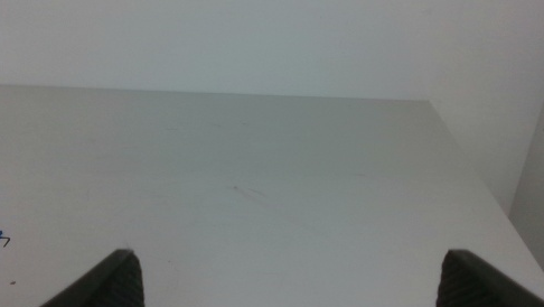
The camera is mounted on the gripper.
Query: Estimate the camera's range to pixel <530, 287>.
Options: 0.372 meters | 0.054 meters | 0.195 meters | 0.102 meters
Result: 0.372 meters
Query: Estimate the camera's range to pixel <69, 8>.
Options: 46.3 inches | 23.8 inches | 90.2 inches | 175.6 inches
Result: 23.8 inches
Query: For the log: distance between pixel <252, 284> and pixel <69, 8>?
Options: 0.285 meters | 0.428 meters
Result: 0.428 meters
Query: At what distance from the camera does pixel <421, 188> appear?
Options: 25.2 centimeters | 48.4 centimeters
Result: 48.4 centimeters
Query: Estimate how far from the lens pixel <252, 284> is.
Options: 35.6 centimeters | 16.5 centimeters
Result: 35.6 centimeters
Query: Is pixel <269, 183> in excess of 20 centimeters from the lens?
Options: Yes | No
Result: Yes
